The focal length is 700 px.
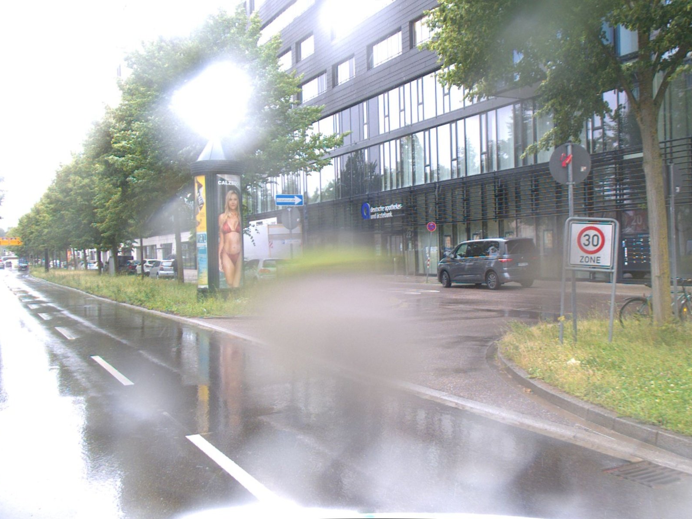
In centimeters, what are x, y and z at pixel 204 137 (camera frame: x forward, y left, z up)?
(2532, 509, 417)

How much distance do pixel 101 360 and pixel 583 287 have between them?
62.3 feet

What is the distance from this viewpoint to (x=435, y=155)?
3914cm

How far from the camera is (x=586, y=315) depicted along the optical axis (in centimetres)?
1446

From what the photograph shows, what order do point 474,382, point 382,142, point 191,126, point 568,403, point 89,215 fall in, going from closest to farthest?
1. point 568,403
2. point 474,382
3. point 191,126
4. point 382,142
5. point 89,215

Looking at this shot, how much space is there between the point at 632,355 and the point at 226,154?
16.4m

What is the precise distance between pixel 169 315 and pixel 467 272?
12.9 meters

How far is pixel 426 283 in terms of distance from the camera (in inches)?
1285

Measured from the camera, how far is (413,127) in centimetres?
4020

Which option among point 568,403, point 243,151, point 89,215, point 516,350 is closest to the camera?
point 568,403

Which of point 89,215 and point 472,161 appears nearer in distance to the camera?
point 472,161

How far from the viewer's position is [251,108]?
90.1 feet

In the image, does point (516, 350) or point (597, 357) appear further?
point (516, 350)

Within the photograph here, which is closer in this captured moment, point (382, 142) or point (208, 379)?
point (208, 379)

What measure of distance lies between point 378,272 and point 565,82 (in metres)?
33.9

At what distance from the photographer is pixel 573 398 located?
6.84 m

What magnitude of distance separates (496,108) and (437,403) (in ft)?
93.4

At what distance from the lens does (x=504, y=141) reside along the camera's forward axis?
3368cm

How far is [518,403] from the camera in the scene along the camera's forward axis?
715cm

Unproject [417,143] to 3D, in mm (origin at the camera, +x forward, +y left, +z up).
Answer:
(40675, -4186, 6449)

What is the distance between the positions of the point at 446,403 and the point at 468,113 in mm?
29842

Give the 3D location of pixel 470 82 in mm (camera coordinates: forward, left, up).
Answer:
(10696, -1927, 2598)

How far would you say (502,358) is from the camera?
1010 cm
